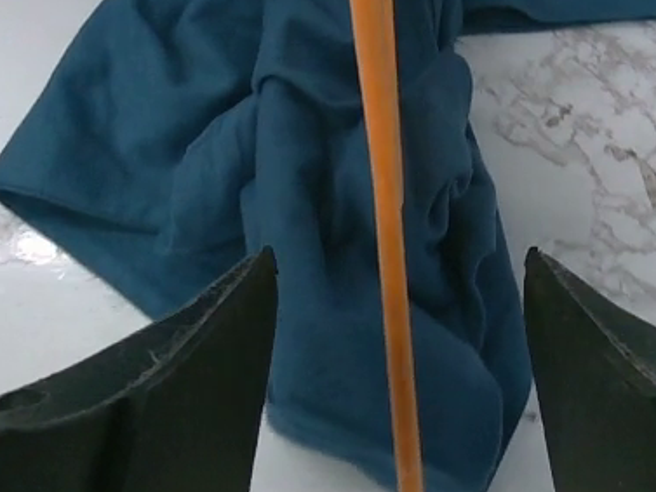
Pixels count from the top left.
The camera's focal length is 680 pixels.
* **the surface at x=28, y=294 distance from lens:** 24.1 centimetres
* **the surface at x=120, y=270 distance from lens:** 23.9 centimetres
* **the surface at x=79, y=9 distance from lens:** 27.1 centimetres
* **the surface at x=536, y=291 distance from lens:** 14.7 centimetres
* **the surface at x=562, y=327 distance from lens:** 12.1 centimetres
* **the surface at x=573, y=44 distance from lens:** 28.0 centimetres
